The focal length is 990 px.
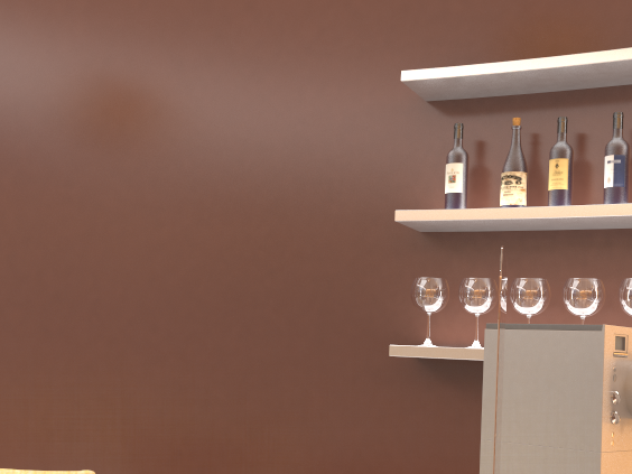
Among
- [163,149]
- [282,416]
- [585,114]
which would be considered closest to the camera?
[585,114]

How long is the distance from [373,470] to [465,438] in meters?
0.34

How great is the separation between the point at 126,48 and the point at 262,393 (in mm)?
1404

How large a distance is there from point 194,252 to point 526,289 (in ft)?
4.09

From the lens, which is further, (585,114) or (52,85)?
(52,85)

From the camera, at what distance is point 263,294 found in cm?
352

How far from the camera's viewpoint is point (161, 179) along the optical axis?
12.1 feet

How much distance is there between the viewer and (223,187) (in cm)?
362

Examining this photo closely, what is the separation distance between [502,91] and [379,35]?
20.3 inches

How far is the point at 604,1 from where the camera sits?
3.18m

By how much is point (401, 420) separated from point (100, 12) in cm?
191

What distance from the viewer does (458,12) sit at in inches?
134

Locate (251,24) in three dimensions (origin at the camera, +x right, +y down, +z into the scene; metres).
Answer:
(-0.24, -0.77, 3.67)

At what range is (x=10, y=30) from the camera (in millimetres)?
3887

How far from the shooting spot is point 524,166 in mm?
3096

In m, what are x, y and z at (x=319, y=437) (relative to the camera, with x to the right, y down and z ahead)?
(0.01, 0.69, 3.38)

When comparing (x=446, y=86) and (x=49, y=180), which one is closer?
(x=446, y=86)

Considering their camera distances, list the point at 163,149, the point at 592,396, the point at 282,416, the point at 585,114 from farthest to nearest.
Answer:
the point at 163,149 → the point at 282,416 → the point at 585,114 → the point at 592,396

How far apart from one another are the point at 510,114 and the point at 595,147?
0.30 m

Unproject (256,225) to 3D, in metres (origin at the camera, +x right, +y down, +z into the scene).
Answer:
(-0.21, -0.04, 3.56)

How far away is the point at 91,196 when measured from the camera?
3.74 m

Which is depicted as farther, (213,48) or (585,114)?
(213,48)

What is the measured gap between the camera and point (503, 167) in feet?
10.2
